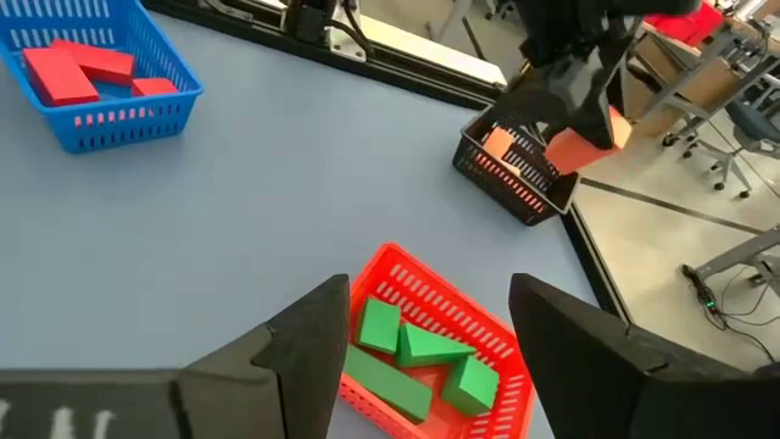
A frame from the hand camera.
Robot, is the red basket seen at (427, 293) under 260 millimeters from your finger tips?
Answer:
yes
